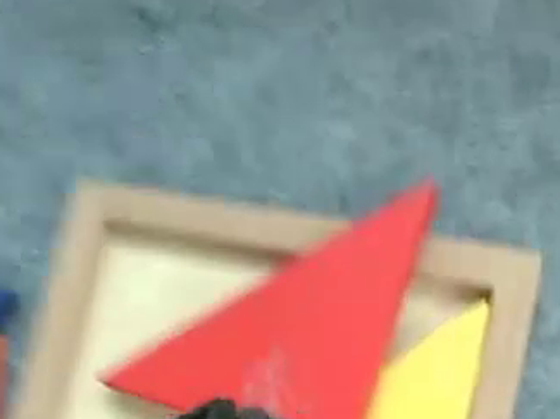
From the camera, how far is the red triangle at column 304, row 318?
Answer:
About 17.7 cm
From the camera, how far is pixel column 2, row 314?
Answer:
About 20.9 cm
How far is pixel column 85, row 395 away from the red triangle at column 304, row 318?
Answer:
About 6.4 cm
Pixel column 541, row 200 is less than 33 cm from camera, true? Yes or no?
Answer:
Yes
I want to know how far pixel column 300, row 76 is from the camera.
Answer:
About 21.4 cm
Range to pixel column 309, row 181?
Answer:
About 20.5 cm
